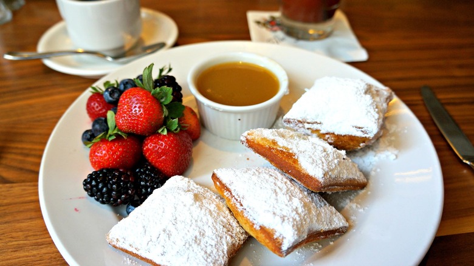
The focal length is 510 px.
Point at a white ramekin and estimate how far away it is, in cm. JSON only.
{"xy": [237, 114], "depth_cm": 38.3}
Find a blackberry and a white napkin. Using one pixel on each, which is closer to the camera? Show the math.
Blackberry: at (110, 186), depth ≈ 33.6 cm
White napkin: at (324, 47), depth ≈ 49.9 cm
Depths: 33.6 < 49.9
Closer: blackberry
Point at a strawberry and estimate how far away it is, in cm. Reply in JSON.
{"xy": [147, 108], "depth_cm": 35.2}
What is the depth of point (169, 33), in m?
0.507
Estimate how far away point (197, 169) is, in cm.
37.9
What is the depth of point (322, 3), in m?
0.477
